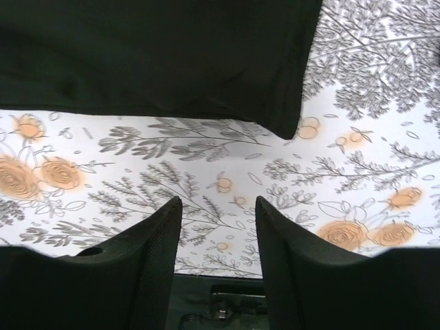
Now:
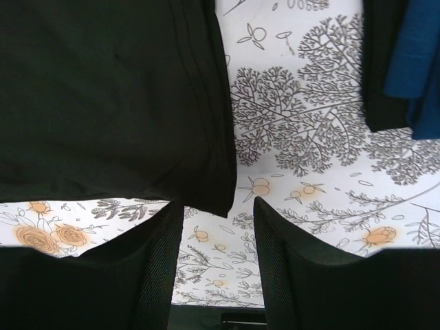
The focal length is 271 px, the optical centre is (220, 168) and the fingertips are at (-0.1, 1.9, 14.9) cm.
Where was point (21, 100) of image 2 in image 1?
out of view
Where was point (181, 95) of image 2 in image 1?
out of view
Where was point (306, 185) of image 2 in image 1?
[356, 131]
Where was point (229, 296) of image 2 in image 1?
[228, 263]
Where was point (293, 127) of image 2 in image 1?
[366, 58]
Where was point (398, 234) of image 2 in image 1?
[421, 197]
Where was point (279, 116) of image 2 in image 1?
[356, 43]
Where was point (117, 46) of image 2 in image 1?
out of view
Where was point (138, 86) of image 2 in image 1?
out of view
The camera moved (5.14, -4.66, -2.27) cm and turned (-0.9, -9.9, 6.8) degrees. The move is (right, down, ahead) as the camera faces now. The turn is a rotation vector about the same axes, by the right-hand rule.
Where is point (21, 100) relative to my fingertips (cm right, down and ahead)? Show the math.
Same point in image 1: out of view, so can't triangulate
Depth by eye ≈ 15.5 cm
Right of the camera ≈ -11.5 cm
Down from the camera ≈ -4.0 cm
From the fingertips = (right, down, depth) - fingertips = (-11.5, -4.0, 15.5) - (-0.1, 1.9, 14.9) = (-11.4, -5.9, 0.6) cm
If I closed now, would that point be between the fingertips? no
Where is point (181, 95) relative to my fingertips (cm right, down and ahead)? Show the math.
Same point in image 1: out of view, so can't triangulate
Depth by eye ≈ 13.9 cm
Right of the camera = (x - centre x) * depth / focal length = (181 - 220) * 13.9 / 271 = -2.0 cm
Down from the camera = (y - centre y) * depth / focal length = (95 - 168) * 13.9 / 271 = -3.7 cm
From the fingertips = (right, down, depth) - fingertips = (-2.0, -3.7, 13.9) - (-0.1, 1.9, 14.9) = (-1.9, -5.6, -1.0) cm
If I closed now, would that point be between the fingertips? no
